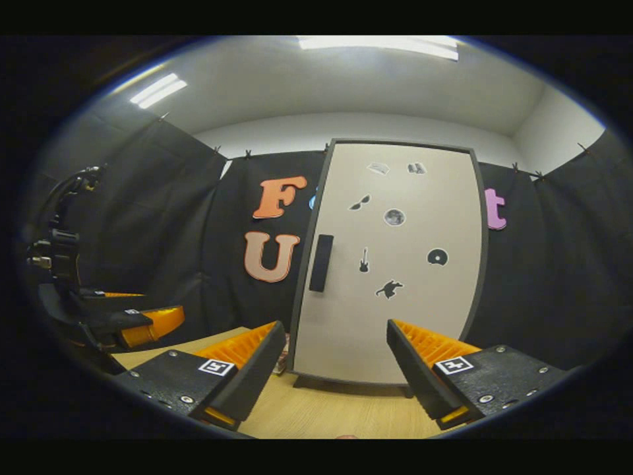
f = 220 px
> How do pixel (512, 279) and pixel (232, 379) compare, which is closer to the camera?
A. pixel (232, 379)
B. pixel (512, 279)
A
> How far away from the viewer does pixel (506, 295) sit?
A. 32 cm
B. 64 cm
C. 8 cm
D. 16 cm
B
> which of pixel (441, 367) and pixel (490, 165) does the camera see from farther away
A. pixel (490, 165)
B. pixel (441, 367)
A
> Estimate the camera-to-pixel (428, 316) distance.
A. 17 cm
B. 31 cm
B
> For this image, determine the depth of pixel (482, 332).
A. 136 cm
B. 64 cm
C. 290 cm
B
